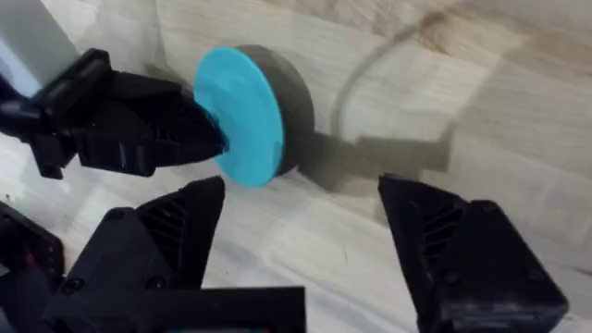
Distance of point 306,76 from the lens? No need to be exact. 26 cm
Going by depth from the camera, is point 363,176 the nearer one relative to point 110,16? yes
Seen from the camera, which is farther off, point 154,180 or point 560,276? point 154,180
